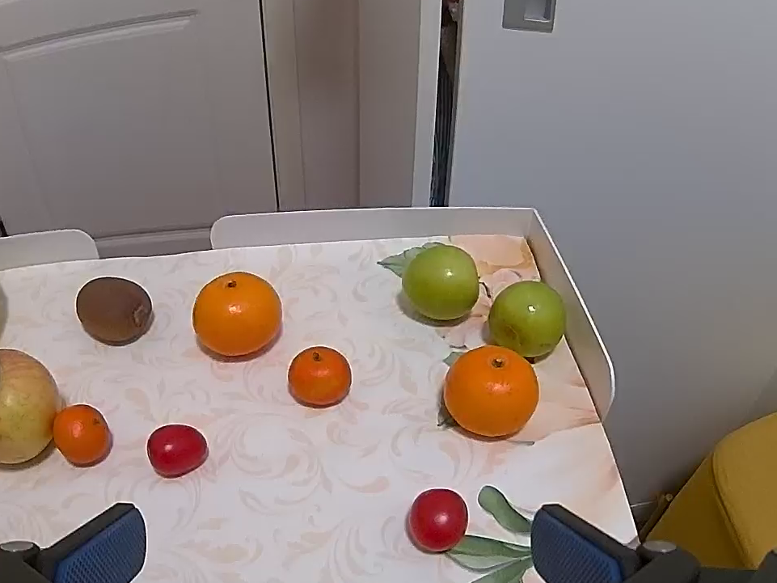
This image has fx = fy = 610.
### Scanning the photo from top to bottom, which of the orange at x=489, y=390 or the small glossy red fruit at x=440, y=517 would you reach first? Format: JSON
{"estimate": "the orange"}

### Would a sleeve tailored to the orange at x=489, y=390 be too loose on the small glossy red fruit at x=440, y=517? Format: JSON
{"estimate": "yes"}

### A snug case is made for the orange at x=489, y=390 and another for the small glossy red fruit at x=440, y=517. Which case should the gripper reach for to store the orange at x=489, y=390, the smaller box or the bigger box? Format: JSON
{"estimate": "the bigger box"}

